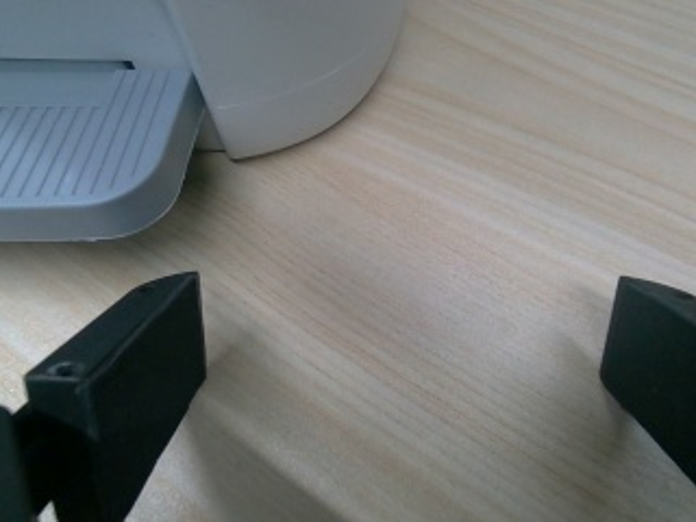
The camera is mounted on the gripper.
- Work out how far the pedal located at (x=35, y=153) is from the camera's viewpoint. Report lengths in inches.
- 3.6 in.
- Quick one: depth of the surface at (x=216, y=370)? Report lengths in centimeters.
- 10.1 cm.
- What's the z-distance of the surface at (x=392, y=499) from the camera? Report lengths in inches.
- 3.5 in.
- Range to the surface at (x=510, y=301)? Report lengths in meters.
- 0.108 m.
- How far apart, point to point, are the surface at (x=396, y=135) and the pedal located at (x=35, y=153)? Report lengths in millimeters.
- 85 mm.
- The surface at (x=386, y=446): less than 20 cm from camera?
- Yep.
